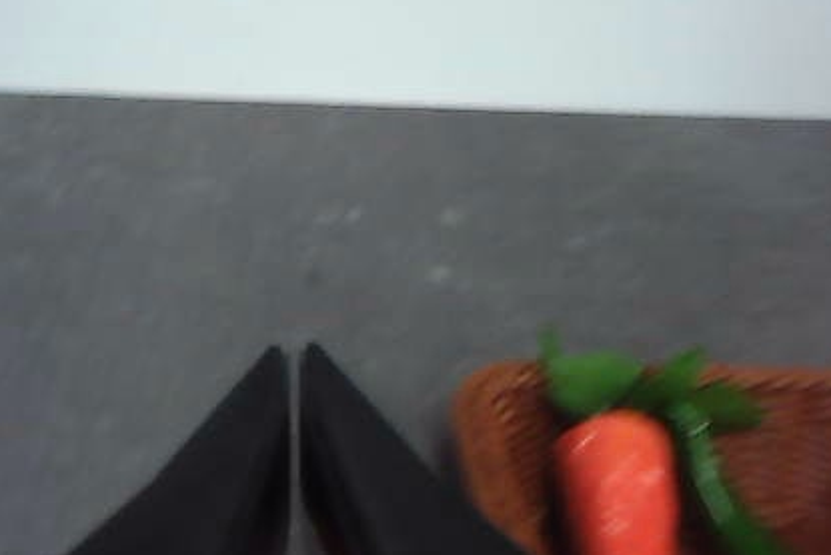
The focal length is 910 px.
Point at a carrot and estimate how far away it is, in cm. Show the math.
Location: (615, 461)
Edges: (570, 522), (678, 513)
Size in the image = √((678 − 570)² + (522 − 513)²) = 108 px
Real size ≈ 3.7 cm
Depth = focal length × real size ÷ size in the image = 910 × 3.7 ÷ 108 = 31.2 cm
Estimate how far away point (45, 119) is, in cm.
75.0
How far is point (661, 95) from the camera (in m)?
0.809
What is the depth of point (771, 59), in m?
0.797
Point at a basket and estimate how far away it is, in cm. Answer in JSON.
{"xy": [825, 471], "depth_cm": 37.6}
